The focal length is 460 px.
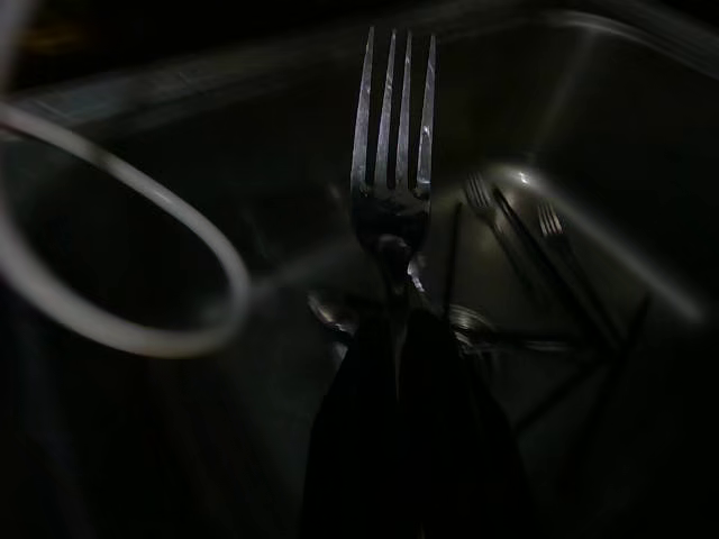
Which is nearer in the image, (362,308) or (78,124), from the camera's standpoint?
(78,124)

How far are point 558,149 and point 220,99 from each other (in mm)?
362

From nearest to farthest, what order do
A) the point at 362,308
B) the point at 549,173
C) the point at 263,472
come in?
1. the point at 263,472
2. the point at 362,308
3. the point at 549,173

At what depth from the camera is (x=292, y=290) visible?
0.42 m

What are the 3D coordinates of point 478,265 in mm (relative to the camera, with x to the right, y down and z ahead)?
(116, 5, 468)

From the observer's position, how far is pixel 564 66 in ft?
1.43

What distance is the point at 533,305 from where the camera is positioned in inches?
17.57

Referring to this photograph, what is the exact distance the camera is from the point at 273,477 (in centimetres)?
32.8

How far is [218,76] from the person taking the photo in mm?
284

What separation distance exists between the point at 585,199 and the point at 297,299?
1.070 feet

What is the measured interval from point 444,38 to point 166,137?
0.728 feet

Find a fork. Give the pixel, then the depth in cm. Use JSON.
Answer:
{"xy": [391, 208], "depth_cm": 12.6}

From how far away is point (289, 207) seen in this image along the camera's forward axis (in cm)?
38.8

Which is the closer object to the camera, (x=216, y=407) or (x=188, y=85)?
(x=188, y=85)

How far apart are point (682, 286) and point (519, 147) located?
8.51 inches

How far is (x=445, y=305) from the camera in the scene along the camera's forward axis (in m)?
0.43

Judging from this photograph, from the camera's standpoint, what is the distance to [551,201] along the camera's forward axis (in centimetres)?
50.7

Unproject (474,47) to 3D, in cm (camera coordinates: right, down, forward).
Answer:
(9.1, -17.6, 37.9)
